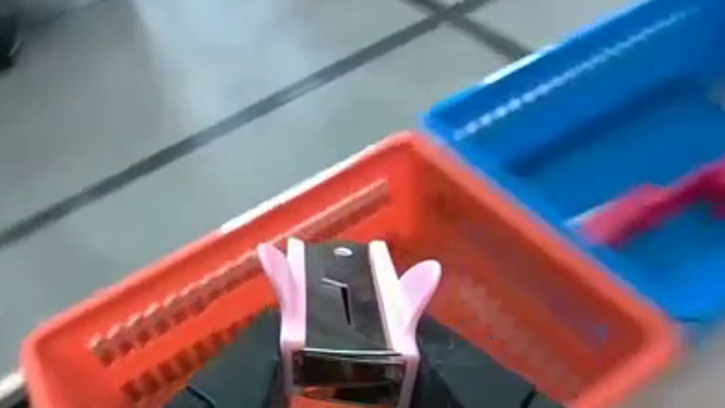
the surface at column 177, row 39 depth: 225 cm
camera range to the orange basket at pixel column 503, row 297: 21 cm
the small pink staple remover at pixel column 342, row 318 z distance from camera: 10 cm
